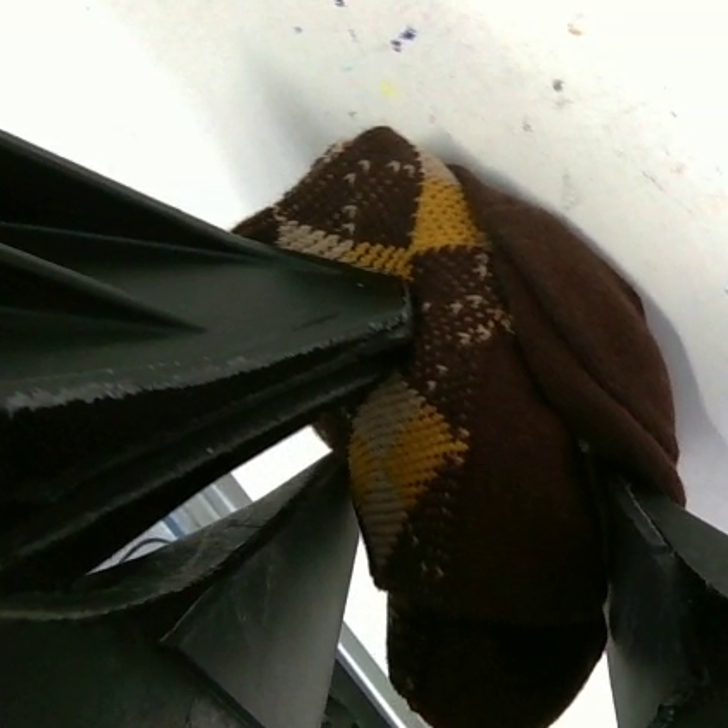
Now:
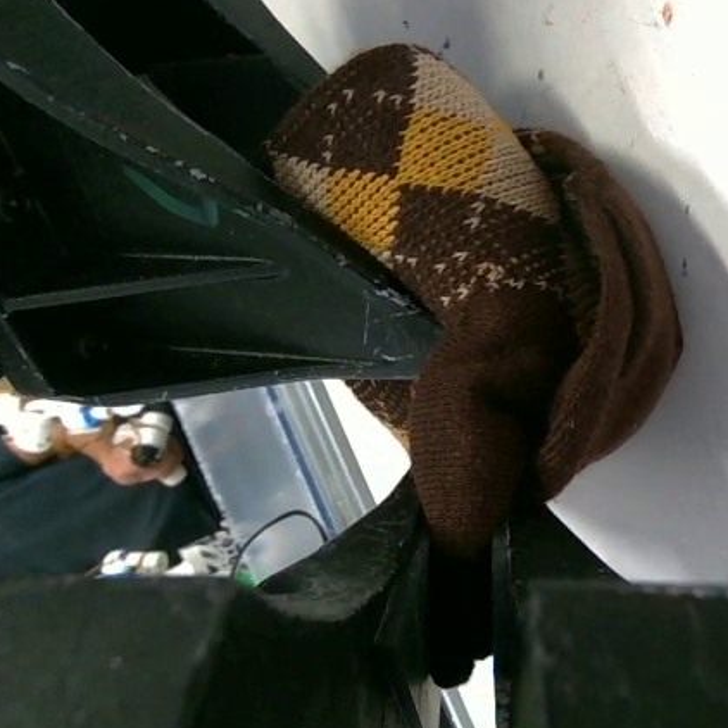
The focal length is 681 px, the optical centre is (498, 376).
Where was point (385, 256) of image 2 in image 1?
moved
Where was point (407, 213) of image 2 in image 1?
moved
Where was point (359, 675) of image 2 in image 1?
on the gripper
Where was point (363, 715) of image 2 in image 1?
on the gripper
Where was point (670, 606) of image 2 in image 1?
on the gripper
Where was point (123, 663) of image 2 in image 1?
on the gripper
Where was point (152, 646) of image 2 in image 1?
on the gripper
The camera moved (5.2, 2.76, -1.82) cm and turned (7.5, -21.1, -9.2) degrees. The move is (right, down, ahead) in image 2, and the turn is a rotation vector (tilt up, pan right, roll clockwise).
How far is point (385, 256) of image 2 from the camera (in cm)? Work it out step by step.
In image 1: it moved, so can't triangulate
Depth by eye: about 11.2 cm
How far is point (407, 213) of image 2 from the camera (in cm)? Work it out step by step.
In image 1: it moved, so can't triangulate
Depth by eye: about 10.8 cm
